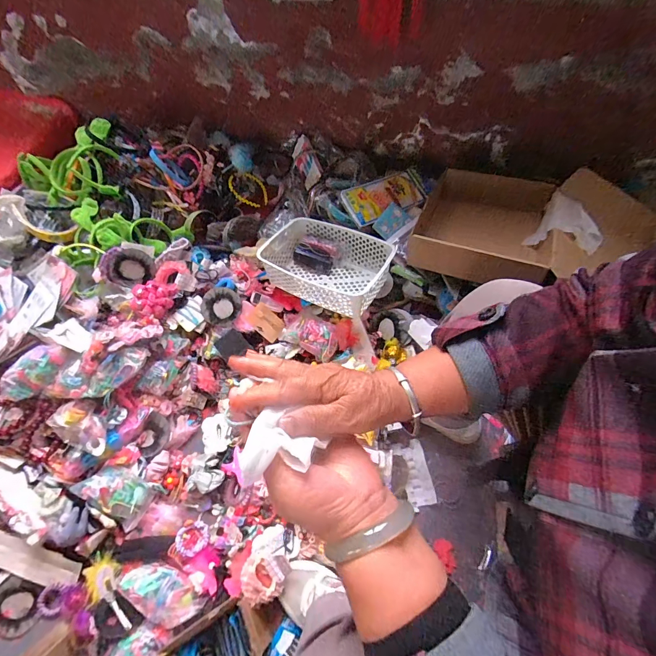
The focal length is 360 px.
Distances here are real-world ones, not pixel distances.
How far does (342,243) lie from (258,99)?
1.892ft

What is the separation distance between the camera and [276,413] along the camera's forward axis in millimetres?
297

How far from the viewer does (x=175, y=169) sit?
1.006 meters

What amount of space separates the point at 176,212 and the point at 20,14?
76.4cm

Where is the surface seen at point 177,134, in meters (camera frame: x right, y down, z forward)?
(-0.507, -0.655, 1.157)

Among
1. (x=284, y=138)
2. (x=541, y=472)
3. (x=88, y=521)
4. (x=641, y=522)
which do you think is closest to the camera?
(x=641, y=522)

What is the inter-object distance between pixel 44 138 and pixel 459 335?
1434 millimetres

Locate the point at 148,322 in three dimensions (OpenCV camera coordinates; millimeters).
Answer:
(-406, -15, 797)

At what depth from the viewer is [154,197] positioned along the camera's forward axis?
1018 mm

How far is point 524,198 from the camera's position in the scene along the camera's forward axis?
0.909 meters

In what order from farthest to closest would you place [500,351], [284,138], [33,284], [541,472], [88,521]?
1. [284,138]
2. [33,284]
3. [88,521]
4. [500,351]
5. [541,472]

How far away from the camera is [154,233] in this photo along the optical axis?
0.909 meters

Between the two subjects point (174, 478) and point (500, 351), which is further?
point (174, 478)

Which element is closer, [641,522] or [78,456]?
[641,522]

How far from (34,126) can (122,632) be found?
4.783 ft

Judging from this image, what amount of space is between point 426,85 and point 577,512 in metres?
1.026

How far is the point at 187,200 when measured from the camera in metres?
1.011

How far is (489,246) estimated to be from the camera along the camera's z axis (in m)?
0.854

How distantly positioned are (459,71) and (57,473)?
1.290m

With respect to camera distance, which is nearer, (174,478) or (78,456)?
(78,456)

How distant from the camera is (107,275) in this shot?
793mm

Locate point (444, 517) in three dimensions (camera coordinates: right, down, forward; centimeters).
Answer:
(22.9, 37.1, 72.7)

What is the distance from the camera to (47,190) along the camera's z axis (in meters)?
0.891
